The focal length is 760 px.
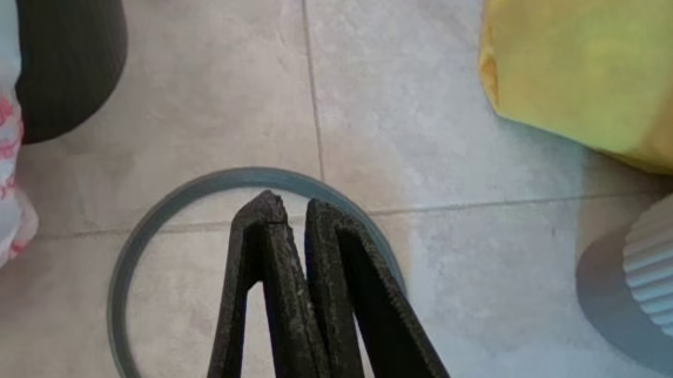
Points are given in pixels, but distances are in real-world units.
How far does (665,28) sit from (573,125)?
0.358ft

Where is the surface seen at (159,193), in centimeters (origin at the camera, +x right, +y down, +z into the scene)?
(-16.0, 0.4, 66.8)

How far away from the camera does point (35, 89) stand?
0.559 m

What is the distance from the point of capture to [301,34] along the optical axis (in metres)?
0.725

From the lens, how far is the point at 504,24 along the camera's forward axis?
2.226 ft

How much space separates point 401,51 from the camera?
28.75 inches

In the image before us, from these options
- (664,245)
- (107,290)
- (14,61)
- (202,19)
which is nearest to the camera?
(14,61)

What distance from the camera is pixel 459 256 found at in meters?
0.681

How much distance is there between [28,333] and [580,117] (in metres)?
0.492

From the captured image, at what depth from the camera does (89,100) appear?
25.50 inches

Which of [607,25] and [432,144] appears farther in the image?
[432,144]

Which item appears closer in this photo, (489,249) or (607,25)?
(607,25)

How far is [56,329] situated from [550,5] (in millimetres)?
484

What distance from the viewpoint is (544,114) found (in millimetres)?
661

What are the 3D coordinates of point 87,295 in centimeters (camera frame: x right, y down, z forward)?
(-21.8, 9.2, 63.6)

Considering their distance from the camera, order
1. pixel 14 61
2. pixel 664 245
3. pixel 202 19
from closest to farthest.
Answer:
pixel 14 61 → pixel 664 245 → pixel 202 19

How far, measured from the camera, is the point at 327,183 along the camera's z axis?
0.687 meters

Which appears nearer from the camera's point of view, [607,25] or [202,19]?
[607,25]

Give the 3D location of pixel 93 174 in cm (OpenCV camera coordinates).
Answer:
(-22.1, -1.4, 66.7)

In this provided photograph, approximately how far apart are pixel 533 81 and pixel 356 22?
0.176m

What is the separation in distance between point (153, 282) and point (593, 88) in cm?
39.0

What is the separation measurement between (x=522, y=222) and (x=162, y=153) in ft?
1.075

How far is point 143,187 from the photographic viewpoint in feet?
2.192
